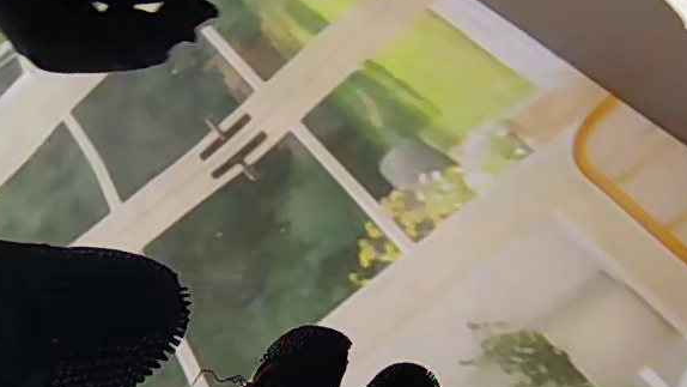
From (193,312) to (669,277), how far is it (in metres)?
0.39

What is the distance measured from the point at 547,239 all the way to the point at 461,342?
107mm

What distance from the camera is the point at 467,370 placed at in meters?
0.48

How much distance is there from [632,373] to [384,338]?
0.18 m

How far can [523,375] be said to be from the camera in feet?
1.52

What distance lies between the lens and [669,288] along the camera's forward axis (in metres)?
0.47

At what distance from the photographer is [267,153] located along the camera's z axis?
0.66m

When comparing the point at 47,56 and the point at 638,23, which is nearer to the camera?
the point at 47,56

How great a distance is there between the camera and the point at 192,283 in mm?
607

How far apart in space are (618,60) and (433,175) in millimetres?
170

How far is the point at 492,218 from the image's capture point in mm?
541

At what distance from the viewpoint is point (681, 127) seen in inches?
19.89

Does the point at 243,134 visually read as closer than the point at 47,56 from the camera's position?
No

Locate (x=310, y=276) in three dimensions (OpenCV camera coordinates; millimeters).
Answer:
(-29, 72, 563)

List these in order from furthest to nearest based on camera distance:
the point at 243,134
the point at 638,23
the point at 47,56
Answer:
the point at 243,134
the point at 638,23
the point at 47,56

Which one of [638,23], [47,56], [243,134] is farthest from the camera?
[243,134]

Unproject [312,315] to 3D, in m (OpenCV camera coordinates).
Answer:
(-0.026, 0.103, 0.543)

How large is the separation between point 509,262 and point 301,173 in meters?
0.22

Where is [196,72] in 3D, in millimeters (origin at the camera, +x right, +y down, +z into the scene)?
(-175, -142, 777)

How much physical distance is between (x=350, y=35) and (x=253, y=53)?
4.66 inches

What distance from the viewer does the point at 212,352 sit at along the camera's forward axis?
0.56m

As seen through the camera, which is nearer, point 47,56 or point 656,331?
point 47,56

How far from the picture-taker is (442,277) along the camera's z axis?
52.6 centimetres
